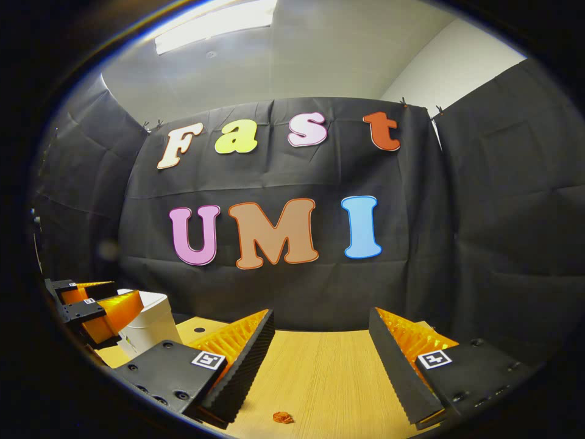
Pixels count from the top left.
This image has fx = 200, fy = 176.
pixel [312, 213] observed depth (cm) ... 79
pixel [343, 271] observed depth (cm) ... 72
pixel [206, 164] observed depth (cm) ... 93
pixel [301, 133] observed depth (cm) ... 94
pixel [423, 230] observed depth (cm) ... 71
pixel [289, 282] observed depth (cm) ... 74
